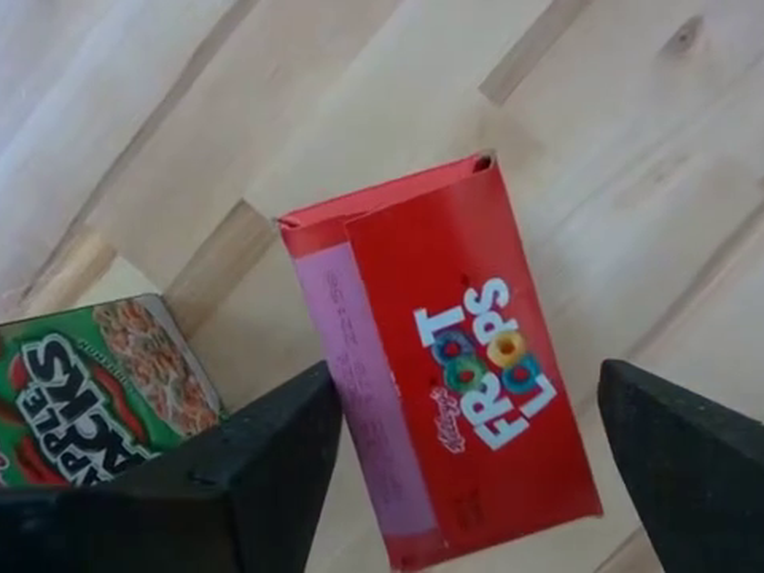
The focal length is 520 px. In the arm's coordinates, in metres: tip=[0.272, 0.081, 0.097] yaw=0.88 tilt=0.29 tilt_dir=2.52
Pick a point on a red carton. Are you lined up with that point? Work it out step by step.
Red carton: pixel (446, 405)
Spot straight below the gripper: (474, 381)
Gap right in the image ≈ -0.006 m
Gap up in the image ≈ 0.000 m
Image right, in the arm's axes = (cos(yaw), sin(yaw)) = (cos(0.88), sin(0.88)) = (0.637, 0.771)
Image up, in the arm's axes = (-sin(yaw), cos(yaw)) = (-0.771, 0.637)
Move = gap right × image right + gap up × image up = -0.006 × (0.637, 0.771) + 0.000 × (-0.771, 0.637) = (-0.004, -0.005) m
Goal = tip + move = (0.272, 0.081) + (-0.004, -0.005) = (0.268, 0.076) m
Distance to move = √((-0.004)² + (-0.005)²) = 0.006 m
Lined up (within 0.02 m)? 0.006 < 0.02, so yes
